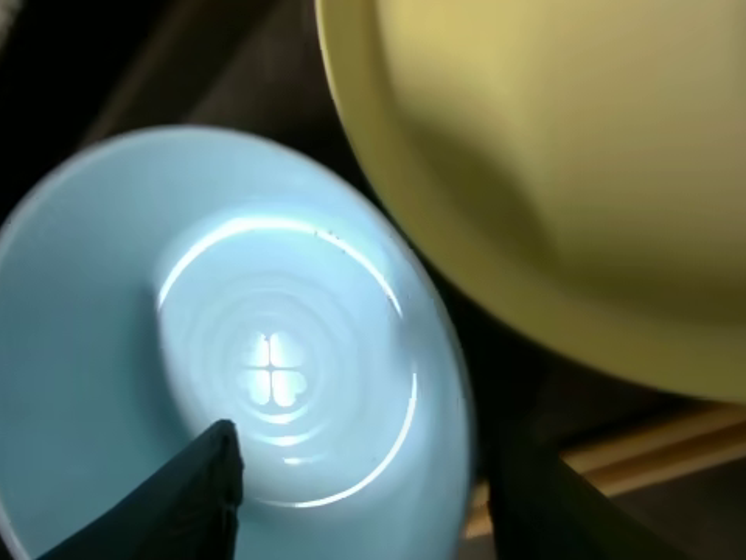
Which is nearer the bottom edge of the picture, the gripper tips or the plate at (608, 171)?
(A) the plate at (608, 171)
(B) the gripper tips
B
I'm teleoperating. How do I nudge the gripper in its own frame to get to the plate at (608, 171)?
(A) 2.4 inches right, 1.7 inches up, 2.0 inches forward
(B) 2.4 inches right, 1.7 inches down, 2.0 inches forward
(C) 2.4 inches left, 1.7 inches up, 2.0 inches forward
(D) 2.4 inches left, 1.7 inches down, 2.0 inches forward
A
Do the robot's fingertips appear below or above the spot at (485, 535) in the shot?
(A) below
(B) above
B
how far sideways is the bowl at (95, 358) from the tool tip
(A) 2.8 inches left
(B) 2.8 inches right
A
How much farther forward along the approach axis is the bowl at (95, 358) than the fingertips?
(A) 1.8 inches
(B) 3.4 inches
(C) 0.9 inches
A
